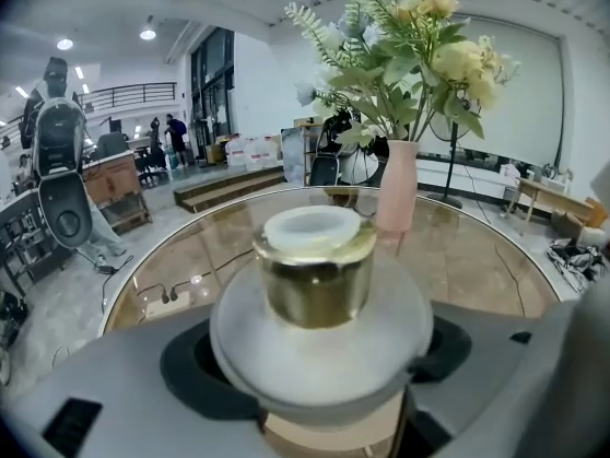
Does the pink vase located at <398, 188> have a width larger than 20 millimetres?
yep
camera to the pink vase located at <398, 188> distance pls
About 8.3 inches from the camera.
